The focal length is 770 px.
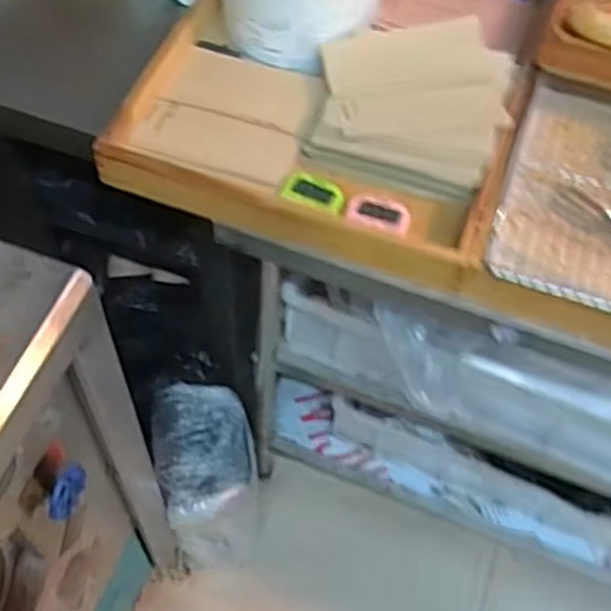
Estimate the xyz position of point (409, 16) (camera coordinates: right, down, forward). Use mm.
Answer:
(125, -352, 981)

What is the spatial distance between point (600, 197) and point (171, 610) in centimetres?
98.8

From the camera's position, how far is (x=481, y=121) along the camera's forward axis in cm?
85.9

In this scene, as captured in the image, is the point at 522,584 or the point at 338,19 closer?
the point at 338,19

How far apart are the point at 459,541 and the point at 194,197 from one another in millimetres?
903

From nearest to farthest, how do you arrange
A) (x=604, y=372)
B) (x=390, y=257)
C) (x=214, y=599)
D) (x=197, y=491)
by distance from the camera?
(x=390, y=257), (x=604, y=372), (x=197, y=491), (x=214, y=599)

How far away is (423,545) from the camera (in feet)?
4.590

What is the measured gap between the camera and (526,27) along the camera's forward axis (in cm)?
99.0

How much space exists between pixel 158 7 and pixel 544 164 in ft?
1.837

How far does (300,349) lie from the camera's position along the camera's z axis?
3.649 feet

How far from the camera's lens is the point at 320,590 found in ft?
4.487

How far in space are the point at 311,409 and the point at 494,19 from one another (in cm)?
73.0

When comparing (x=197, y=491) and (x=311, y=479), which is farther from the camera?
(x=311, y=479)

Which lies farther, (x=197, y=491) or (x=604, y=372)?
(x=197, y=491)

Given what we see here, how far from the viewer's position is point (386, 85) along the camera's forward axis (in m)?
0.872

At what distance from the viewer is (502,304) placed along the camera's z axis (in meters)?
0.770

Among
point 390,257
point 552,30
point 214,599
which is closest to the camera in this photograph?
point 390,257

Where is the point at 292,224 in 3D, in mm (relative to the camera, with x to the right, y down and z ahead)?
(-14, -83, 805)

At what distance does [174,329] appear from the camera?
1.471 m

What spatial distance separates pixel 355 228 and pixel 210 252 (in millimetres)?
358

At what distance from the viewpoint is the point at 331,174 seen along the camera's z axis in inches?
33.74

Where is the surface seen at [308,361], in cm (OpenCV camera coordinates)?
(0.4, 8.2, 112.6)

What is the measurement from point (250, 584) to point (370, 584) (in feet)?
0.704
